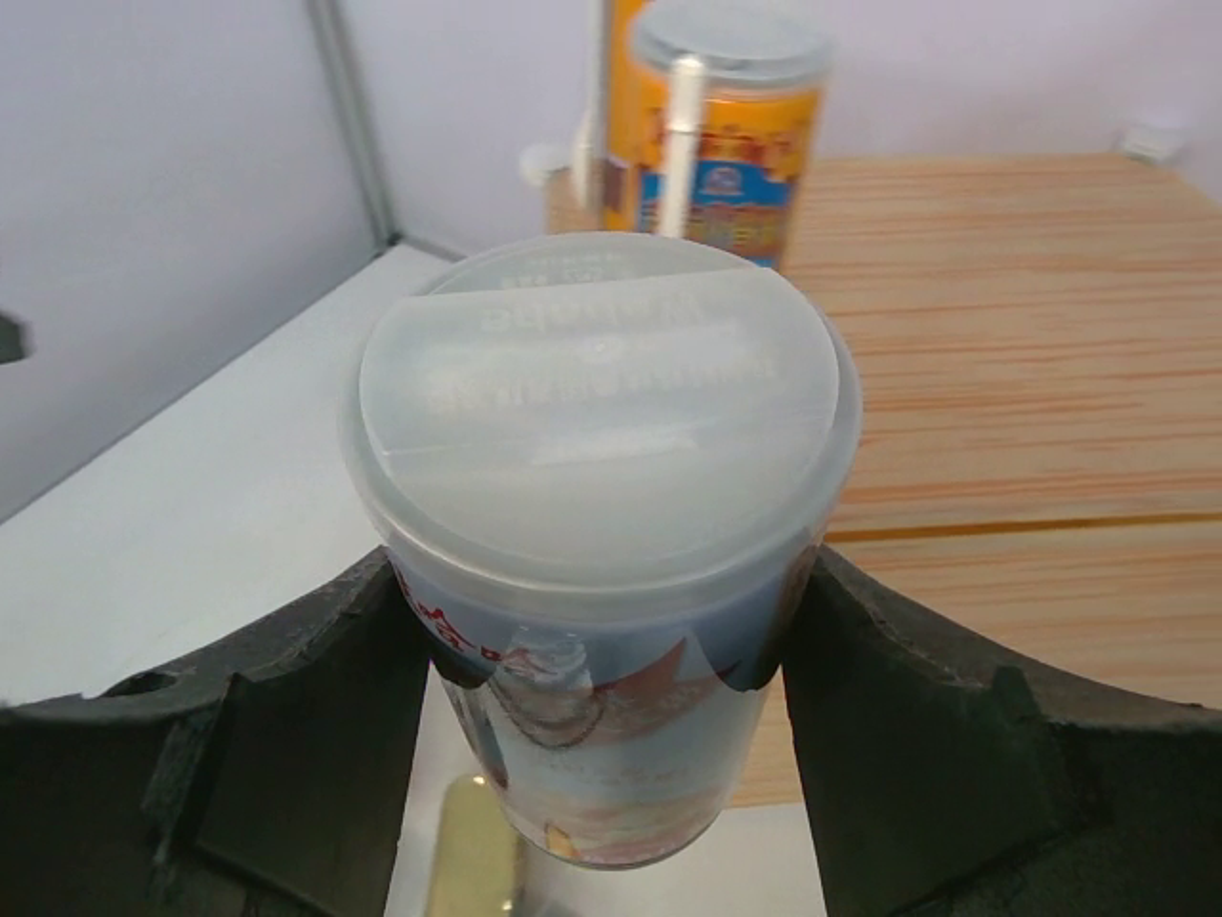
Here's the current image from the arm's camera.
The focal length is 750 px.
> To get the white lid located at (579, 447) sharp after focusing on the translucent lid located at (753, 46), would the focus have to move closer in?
yes
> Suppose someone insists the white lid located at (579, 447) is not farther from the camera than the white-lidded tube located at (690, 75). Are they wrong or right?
right
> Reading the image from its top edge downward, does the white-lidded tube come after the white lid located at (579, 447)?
no
